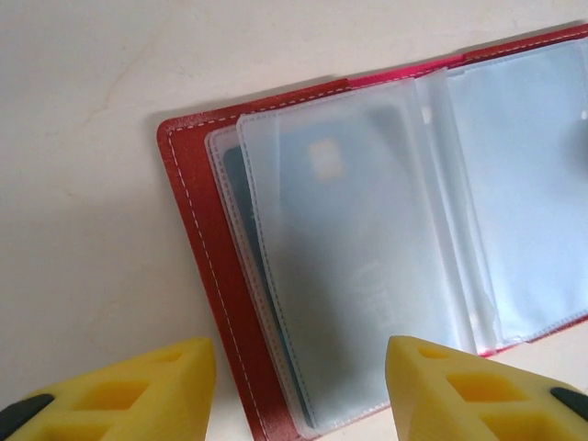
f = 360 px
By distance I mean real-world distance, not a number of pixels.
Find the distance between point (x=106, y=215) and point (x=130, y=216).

0.7 cm

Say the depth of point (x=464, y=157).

12.2 cm

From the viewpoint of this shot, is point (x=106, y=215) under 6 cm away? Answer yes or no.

No

